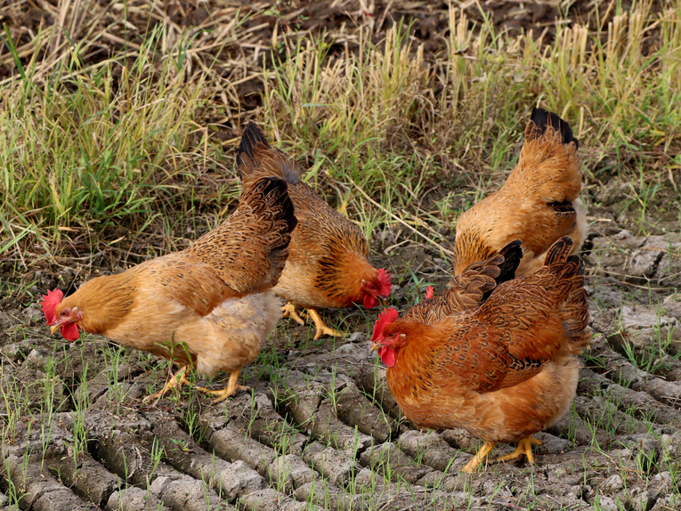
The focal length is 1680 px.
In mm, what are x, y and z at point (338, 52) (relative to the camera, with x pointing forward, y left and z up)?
(11738, 12, 1417)

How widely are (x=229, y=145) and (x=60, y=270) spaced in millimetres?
1986

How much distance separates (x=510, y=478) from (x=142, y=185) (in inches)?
144

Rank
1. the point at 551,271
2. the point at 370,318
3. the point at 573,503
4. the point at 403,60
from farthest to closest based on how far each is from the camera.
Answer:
the point at 403,60 > the point at 370,318 > the point at 551,271 > the point at 573,503

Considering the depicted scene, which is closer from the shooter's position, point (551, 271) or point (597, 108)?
point (551, 271)

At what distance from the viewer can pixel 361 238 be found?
884 centimetres

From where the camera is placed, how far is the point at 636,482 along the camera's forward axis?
243 inches

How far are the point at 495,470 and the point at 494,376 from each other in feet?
1.21

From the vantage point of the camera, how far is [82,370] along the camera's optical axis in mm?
7731

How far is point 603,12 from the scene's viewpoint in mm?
12628

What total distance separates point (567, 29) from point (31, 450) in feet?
20.0

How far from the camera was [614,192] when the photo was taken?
10454 millimetres

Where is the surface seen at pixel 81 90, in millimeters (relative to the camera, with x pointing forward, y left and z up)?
(9759, 1506, 960)

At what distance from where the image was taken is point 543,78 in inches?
437

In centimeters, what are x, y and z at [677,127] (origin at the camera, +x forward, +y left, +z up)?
(1094, -220, 83)

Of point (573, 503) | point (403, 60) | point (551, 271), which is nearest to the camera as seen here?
point (573, 503)

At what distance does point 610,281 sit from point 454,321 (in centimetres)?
231

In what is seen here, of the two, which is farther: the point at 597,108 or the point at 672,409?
the point at 597,108

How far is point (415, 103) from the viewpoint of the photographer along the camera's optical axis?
36.4ft

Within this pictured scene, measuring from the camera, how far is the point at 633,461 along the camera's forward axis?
6392mm

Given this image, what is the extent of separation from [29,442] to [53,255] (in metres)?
2.34

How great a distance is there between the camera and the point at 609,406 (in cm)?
696
